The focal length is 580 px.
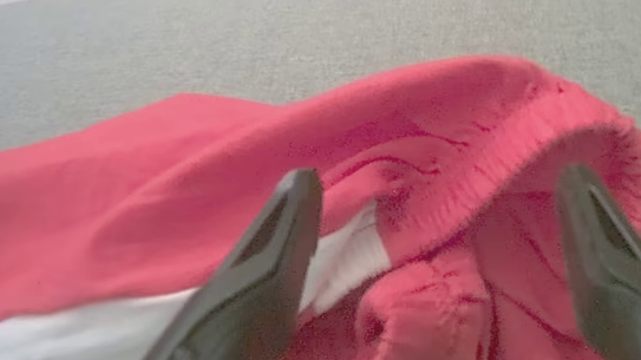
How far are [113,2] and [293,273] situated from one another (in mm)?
373

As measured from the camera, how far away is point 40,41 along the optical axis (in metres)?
0.390

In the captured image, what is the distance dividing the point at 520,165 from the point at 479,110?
18 mm

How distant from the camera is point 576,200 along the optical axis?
91 mm

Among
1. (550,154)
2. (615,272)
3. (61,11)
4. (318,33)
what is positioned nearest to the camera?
(615,272)

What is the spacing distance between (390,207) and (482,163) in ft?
0.082

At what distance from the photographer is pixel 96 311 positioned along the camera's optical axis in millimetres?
137

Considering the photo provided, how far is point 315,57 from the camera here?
28.9cm

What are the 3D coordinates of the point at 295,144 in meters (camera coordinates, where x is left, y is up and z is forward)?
(0.006, 0.008, 0.140)

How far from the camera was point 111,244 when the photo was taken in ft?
0.467

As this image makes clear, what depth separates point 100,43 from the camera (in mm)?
364

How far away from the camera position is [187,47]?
331mm

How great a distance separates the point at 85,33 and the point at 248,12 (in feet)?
0.345

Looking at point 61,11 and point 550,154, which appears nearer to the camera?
point 550,154

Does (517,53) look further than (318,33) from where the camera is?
No

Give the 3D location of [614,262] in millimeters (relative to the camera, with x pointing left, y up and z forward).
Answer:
(-42, -12, 79)

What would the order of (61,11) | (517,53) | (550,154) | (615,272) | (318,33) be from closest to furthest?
(615,272), (550,154), (517,53), (318,33), (61,11)

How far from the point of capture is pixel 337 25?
0.308 m

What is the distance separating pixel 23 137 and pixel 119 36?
9.0 cm

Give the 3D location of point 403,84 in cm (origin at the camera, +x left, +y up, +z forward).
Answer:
(-1.9, 2.3, 13.6)

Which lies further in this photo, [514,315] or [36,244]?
[36,244]

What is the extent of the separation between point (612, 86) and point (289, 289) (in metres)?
0.186

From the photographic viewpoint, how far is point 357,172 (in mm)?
139
